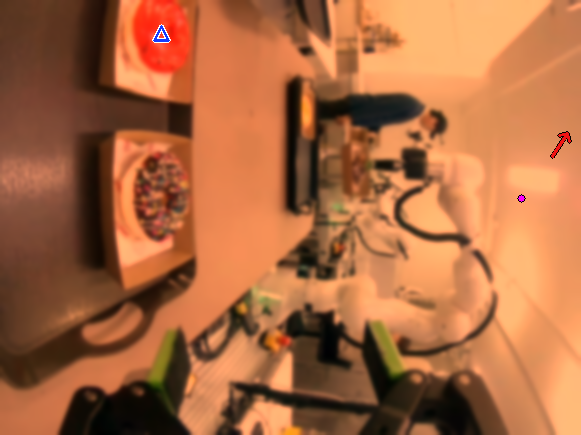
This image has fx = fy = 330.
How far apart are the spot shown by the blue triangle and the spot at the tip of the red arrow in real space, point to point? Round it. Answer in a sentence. That's roughly 299 centimeters.
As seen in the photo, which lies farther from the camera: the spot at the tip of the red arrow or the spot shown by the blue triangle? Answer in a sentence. The spot at the tip of the red arrow is more distant.
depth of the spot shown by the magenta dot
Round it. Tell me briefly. Depth: 283 centimeters.
